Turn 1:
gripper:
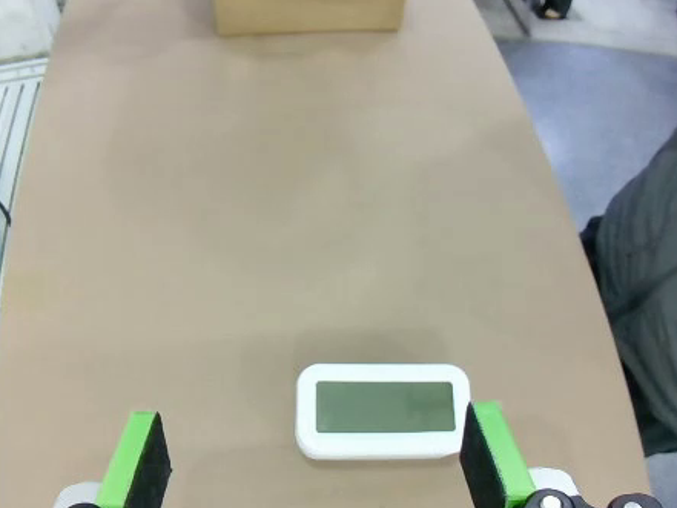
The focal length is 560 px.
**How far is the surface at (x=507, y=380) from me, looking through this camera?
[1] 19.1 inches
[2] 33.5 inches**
[1]

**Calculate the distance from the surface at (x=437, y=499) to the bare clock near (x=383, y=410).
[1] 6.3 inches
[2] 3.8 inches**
[2]

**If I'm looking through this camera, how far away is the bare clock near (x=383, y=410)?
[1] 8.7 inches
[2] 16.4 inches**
[2]

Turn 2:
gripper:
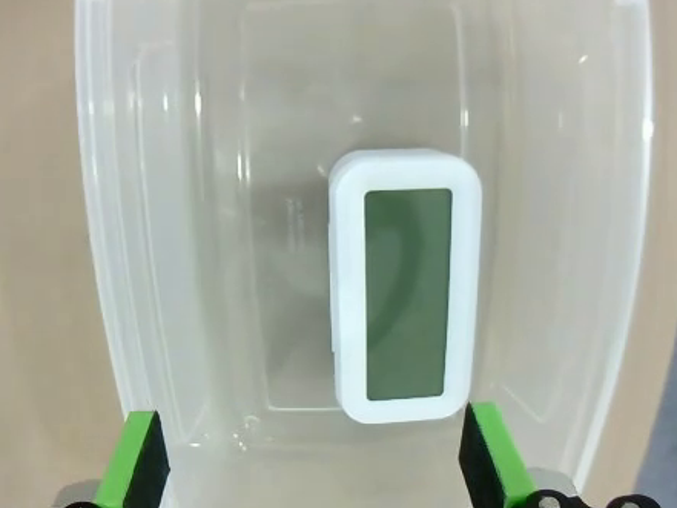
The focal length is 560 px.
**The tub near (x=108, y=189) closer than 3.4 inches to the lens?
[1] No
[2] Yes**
[1]

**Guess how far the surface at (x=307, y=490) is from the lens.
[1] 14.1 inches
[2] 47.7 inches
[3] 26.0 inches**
[1]

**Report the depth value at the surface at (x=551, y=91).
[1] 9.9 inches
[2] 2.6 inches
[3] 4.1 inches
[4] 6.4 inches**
[1]

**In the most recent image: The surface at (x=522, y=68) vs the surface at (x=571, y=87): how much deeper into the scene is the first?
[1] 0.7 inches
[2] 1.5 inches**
[2]

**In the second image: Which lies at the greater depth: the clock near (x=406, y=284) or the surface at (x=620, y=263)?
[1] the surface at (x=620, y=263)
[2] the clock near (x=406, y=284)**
[2]

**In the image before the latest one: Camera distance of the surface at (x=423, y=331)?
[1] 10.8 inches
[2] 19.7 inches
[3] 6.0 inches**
[2]

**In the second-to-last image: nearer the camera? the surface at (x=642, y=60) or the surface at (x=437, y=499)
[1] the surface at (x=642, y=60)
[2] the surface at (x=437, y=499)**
[2]

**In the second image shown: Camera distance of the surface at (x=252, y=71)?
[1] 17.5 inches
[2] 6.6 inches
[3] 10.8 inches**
[3]

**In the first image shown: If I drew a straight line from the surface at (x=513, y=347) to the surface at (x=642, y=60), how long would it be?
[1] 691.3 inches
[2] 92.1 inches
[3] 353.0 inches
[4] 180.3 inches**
[2]

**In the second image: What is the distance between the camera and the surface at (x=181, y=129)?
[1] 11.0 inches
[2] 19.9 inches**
[1]

